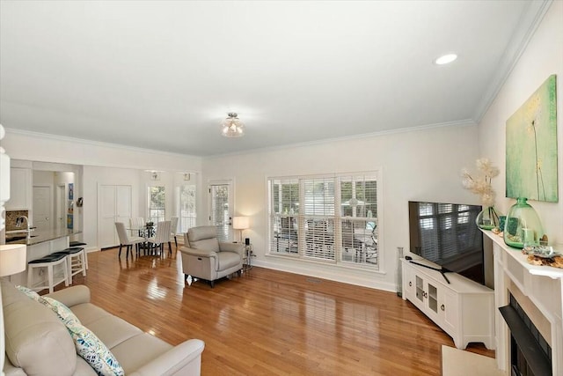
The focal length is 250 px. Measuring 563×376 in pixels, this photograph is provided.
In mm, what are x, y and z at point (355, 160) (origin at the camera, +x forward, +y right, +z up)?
(4332, 1299, 477)

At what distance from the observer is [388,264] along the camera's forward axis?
404 centimetres

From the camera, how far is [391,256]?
4.01 m

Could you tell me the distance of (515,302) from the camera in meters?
1.91

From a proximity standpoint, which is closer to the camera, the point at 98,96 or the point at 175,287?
the point at 98,96

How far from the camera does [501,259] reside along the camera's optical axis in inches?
81.7

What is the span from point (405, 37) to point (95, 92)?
2.72 meters

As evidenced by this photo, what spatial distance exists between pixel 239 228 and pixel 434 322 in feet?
12.1

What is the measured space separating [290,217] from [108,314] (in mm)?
3345

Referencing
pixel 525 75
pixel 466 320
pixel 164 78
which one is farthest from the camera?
pixel 466 320

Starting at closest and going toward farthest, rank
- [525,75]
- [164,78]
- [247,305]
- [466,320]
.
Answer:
[525,75]
[164,78]
[466,320]
[247,305]

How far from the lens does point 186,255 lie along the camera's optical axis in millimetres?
4469

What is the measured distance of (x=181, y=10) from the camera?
4.46 feet

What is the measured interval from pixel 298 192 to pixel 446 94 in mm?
2956

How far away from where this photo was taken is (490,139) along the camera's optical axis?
271cm

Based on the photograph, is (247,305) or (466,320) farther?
(247,305)

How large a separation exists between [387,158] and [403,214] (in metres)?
0.94

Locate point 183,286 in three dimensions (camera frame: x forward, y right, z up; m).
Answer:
(4.26, -1.68, -1.69)

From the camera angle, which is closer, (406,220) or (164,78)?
(164,78)

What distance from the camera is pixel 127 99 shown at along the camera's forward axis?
259 centimetres

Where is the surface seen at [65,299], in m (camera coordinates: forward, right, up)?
(2.40, -2.09, -1.08)

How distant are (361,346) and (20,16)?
367 centimetres

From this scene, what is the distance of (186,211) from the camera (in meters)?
8.36
